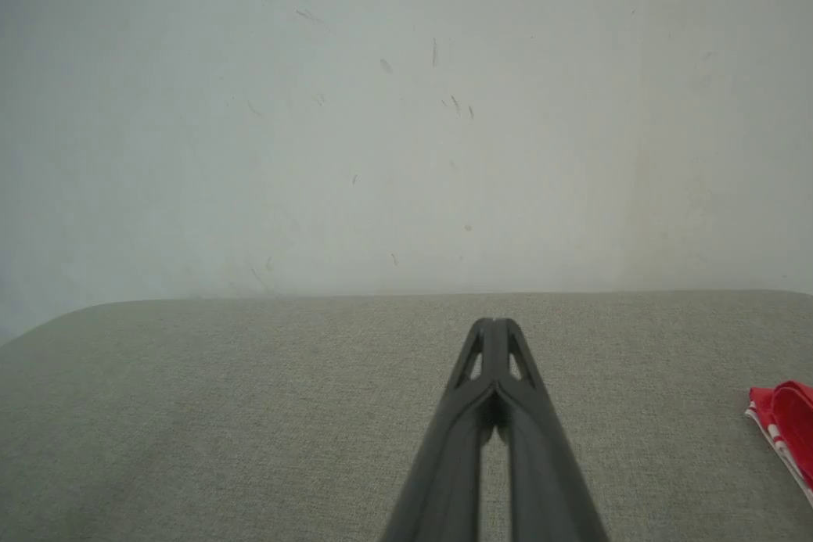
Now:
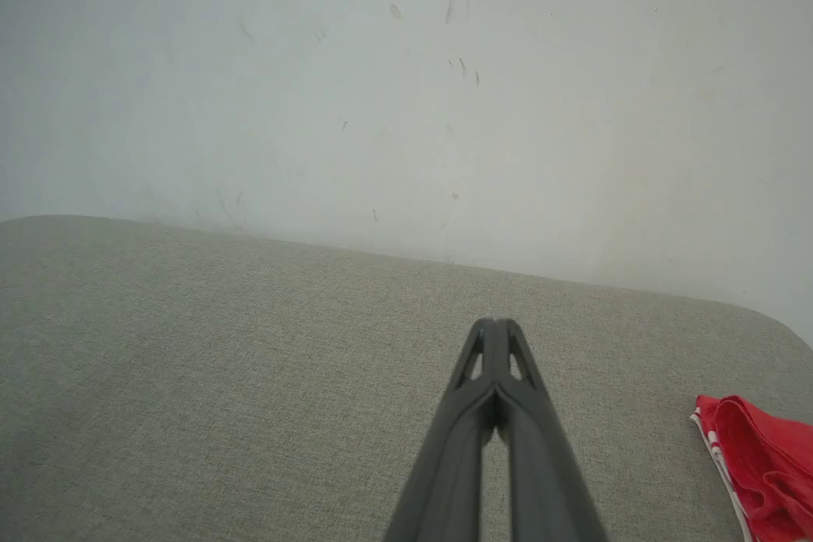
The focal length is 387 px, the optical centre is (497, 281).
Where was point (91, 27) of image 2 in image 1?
[119, 129]
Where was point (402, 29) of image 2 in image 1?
[394, 79]
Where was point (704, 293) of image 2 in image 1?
[742, 284]
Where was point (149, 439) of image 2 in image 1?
[189, 501]
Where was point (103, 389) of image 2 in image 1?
[146, 458]
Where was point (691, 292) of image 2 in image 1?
[728, 285]
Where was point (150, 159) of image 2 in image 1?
[185, 240]
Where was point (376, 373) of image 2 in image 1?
[405, 409]
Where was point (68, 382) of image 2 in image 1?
[113, 455]
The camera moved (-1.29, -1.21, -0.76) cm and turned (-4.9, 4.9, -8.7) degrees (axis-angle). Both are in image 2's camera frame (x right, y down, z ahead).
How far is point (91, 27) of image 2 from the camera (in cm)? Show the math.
Same point in image 1: (119, 129)
Lens distortion: too large to triangulate
Estimated depth ≈ 49.1 cm
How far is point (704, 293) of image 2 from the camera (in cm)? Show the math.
Same point in image 1: (742, 284)
Lens distortion: small
Corrected for the turn = (742, 284) rotated by (4.9, -4.9, 8.7) degrees = (697, 284)
Disparity in y = 284 − 293 = -9 px, too small to triangulate
Estimated depth ≈ 57.4 cm
